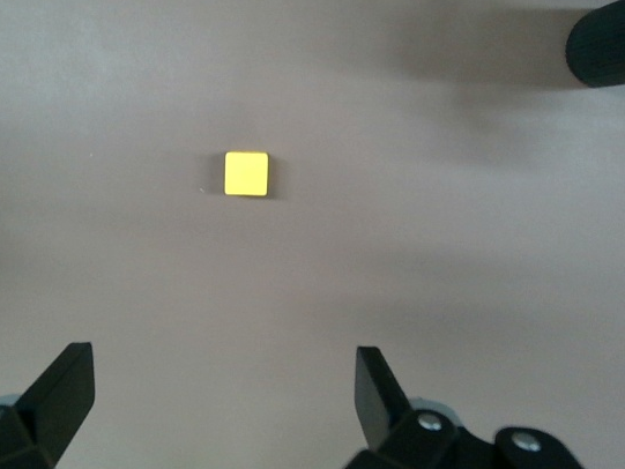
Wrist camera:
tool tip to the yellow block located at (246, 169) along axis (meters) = 0.37
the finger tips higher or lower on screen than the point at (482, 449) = higher
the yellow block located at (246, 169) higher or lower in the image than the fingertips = higher
